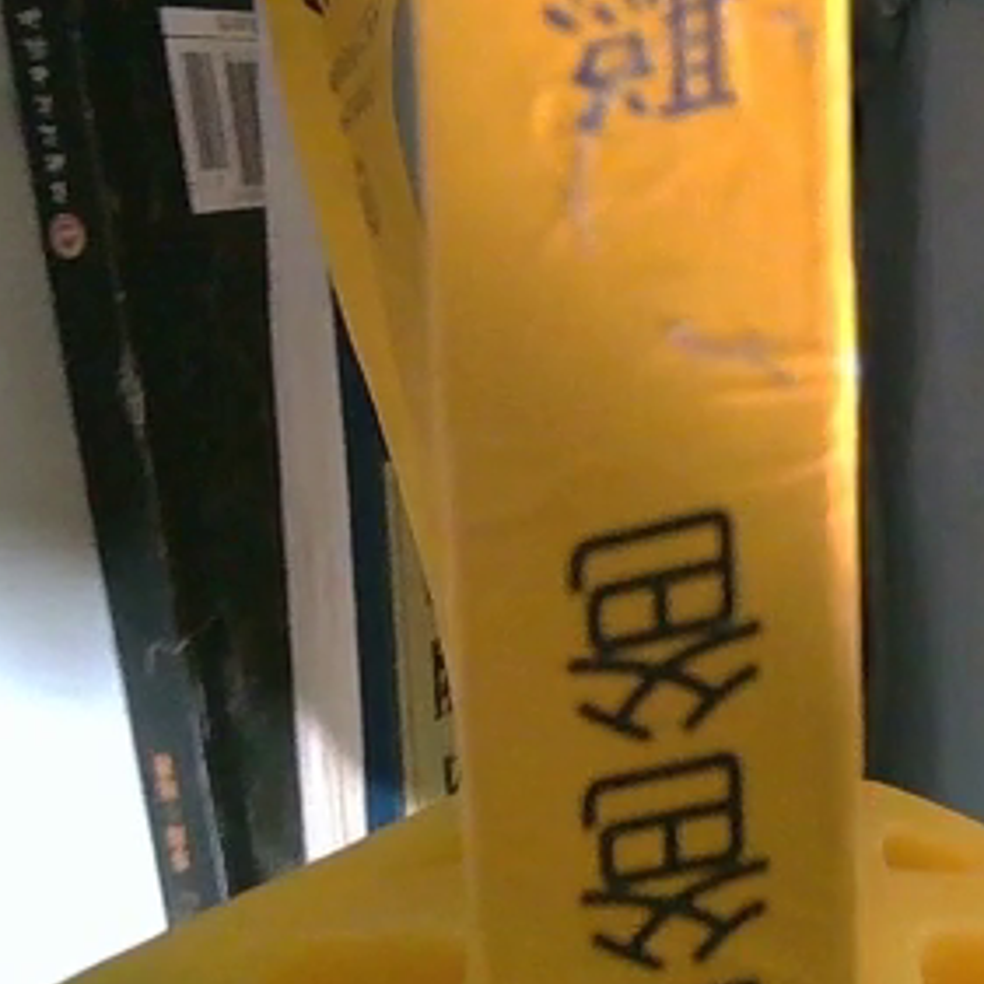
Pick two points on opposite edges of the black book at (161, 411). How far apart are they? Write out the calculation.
Real size ≈ 2.7 cm
Edges: (74, 422), (276, 399)
Apparent size = √((276 − 74)² + (422 − 399)²) = 203 px
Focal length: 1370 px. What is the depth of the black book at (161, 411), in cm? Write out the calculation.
Depth = focal length × real size ÷ apparent size = 1370 × 2.7 ÷ 203 = 18.2 cm
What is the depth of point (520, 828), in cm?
5.1
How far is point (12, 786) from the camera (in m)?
0.201
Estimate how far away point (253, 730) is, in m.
0.195
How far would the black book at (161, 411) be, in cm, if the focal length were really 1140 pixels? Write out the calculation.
Depth = focal length × real size ÷ apparent size = 1140 × 2.7 ÷ 203 = 15.2 cm
